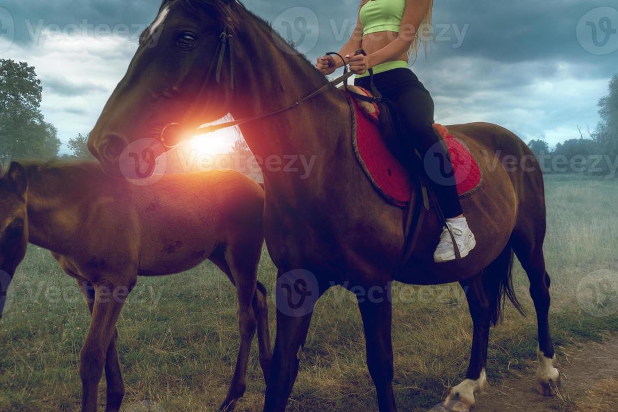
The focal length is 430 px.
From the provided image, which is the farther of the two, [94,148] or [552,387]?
[552,387]

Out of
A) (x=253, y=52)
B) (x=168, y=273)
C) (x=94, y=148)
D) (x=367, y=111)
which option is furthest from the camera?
(x=168, y=273)

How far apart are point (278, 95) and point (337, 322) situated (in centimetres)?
426

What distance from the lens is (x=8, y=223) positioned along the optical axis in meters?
3.19

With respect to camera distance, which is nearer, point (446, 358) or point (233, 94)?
point (233, 94)

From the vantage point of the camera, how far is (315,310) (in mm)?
6843

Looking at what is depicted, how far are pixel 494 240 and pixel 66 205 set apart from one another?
386 centimetres

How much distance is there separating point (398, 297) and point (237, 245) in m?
3.64

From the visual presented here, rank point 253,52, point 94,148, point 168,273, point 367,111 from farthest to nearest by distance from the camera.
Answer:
point 168,273, point 367,111, point 253,52, point 94,148

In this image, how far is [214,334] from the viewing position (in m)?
6.00

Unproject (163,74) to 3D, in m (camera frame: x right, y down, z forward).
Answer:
(-0.80, -0.73, 2.37)

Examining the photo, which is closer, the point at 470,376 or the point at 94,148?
the point at 94,148

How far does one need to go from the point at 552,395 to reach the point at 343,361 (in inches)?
92.5

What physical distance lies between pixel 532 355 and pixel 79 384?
5392 mm

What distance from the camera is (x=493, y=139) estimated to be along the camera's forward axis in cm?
505

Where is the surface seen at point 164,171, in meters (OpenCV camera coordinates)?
(-1.61, -0.40, 4.91)

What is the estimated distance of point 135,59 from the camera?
7.93 feet

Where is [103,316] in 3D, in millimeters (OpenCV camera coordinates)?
(-1621, 868, 3576)

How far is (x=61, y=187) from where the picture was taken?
367 centimetres

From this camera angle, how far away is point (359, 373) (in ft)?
16.8

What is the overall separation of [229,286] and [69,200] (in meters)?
4.47

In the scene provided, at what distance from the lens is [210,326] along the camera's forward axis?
609 centimetres

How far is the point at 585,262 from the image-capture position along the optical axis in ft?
34.3
